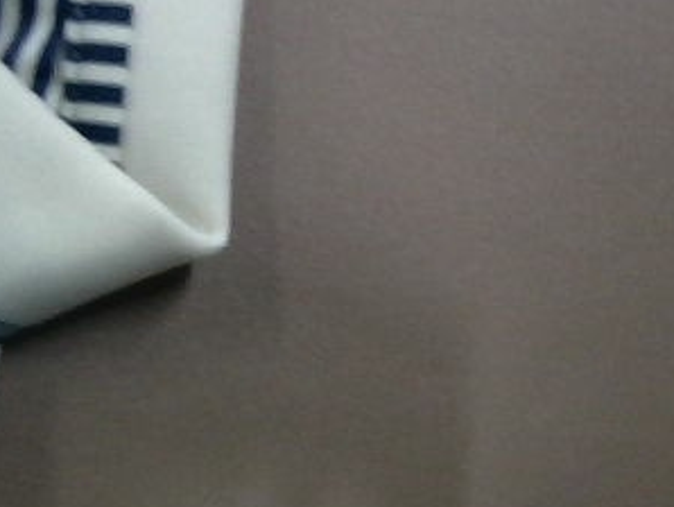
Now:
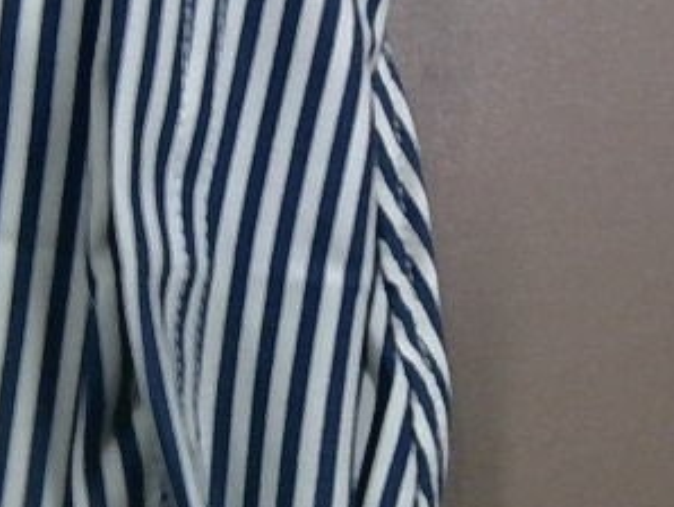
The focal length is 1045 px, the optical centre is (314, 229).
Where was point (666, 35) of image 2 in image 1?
out of view
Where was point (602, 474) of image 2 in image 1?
out of view
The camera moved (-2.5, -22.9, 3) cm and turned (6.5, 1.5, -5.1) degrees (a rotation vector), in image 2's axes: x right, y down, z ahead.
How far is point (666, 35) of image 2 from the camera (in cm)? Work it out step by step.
Same point in image 1: out of view, so can't triangulate
Depth: about 21.6 cm
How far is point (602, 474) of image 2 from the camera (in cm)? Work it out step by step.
Same point in image 1: out of view, so can't triangulate
Depth: about 19.7 cm
